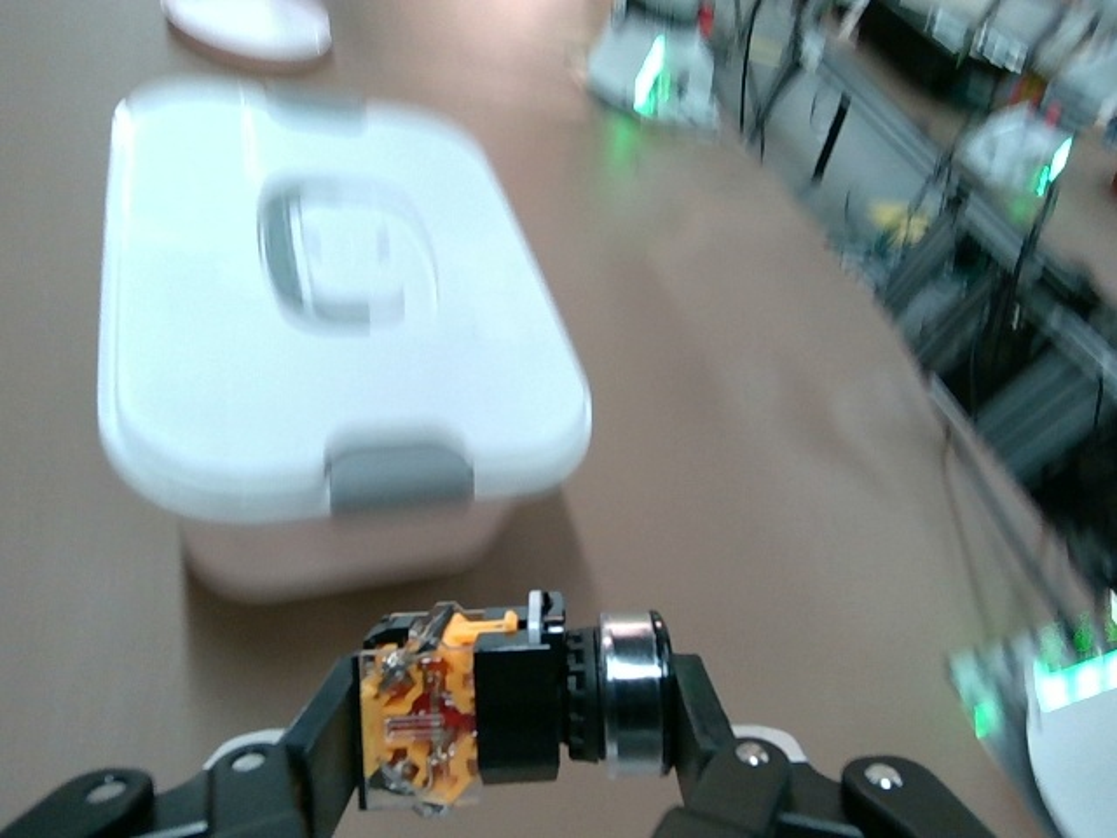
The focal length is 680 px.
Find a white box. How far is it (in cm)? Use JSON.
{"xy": [335, 336], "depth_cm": 34.1}
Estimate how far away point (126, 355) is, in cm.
29.5
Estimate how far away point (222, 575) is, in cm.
37.1
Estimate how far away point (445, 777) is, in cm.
13.9
